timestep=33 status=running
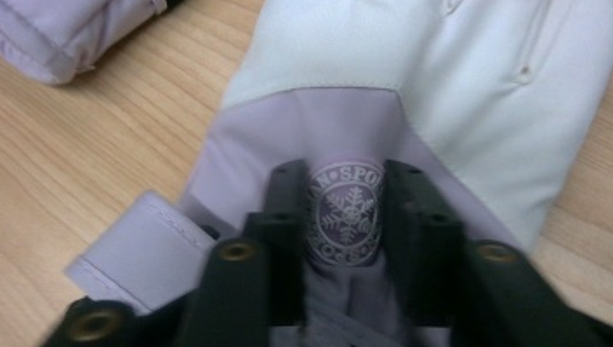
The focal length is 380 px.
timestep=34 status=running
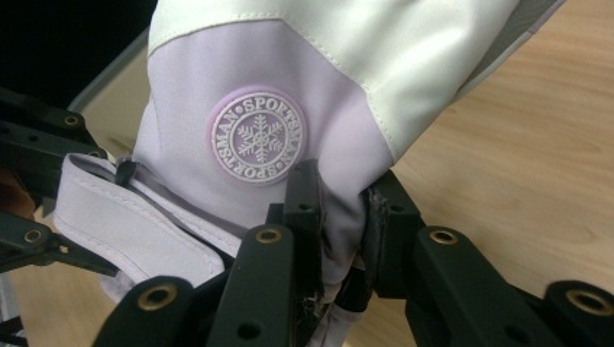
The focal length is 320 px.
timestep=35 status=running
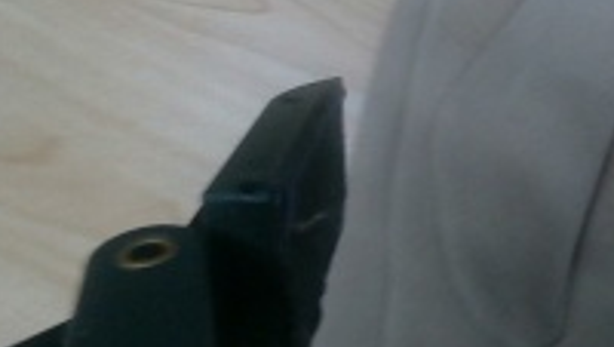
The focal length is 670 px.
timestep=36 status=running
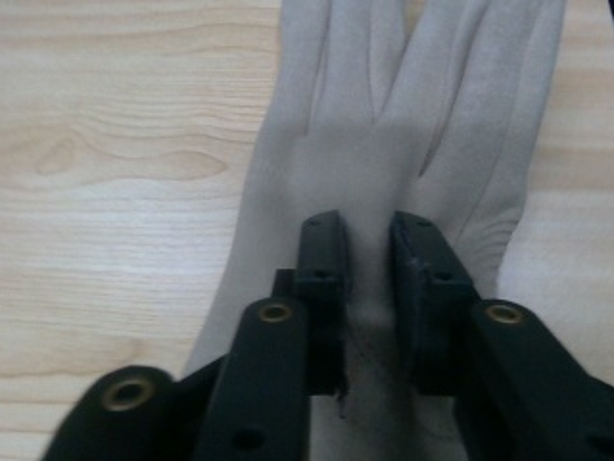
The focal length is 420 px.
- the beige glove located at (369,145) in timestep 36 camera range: 12.3 cm
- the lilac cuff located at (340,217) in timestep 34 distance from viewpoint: 8.9 cm
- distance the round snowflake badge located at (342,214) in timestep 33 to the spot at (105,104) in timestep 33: 11.4 cm
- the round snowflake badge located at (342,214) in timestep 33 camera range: 9.3 cm
